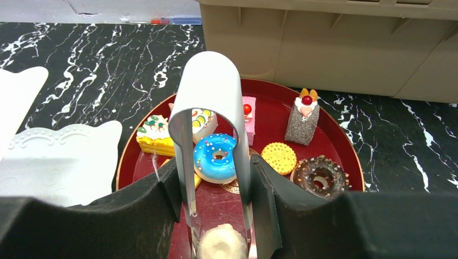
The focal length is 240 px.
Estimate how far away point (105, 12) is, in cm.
53.6
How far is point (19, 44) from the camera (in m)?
0.478
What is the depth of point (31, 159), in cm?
32.4
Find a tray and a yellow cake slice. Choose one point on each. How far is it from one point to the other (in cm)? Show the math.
Tray: at (218, 198), depth ≈ 28.9 cm
Yellow cake slice: at (153, 137), depth ≈ 29.9 cm
Offset across the image ≈ 11.2 cm
Depth offset = 29.9 − 28.9 = 1.0 cm
Total distance = √(offset across the image² + depth offset²) = √(11.2² + 1.0²) = 11.2 cm
